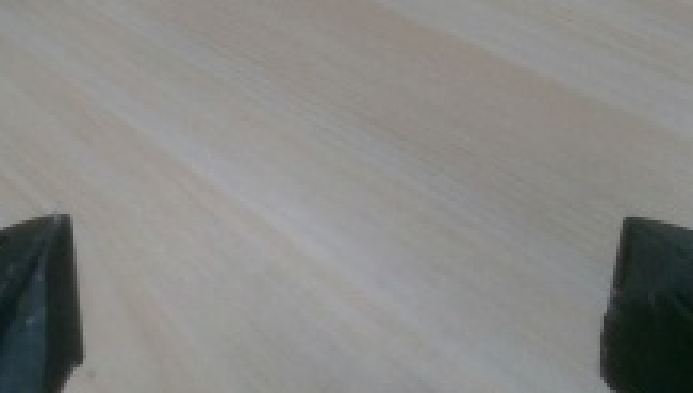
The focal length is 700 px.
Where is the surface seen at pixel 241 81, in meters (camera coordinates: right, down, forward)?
(-0.032, -0.034, 0.206)

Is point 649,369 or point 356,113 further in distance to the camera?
point 356,113

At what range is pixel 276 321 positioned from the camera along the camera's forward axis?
0.16 m

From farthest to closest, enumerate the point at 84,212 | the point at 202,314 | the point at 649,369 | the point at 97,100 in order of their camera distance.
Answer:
the point at 97,100
the point at 84,212
the point at 202,314
the point at 649,369

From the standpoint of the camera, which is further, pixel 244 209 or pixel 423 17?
pixel 423 17

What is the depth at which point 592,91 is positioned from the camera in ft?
0.62

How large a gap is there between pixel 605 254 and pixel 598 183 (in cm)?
2.0

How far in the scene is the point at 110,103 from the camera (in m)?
0.21

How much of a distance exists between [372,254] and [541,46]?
0.08 metres

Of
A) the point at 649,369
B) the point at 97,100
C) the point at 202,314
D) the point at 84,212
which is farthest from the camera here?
the point at 97,100

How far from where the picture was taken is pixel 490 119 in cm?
18.6

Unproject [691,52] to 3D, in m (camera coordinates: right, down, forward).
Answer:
(0.090, -0.038, 0.192)

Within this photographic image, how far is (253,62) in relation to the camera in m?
0.21

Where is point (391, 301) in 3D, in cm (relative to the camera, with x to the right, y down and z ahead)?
(1.0, 2.4, 15.7)

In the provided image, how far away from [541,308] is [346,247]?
4.6 centimetres

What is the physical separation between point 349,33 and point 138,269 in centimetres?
9.6

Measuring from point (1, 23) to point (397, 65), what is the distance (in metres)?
0.14

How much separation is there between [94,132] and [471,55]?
0.11 metres

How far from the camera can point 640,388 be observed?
0.09m

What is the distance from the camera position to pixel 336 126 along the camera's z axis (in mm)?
191

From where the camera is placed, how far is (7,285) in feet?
0.24

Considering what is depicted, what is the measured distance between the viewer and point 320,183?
18.0 centimetres
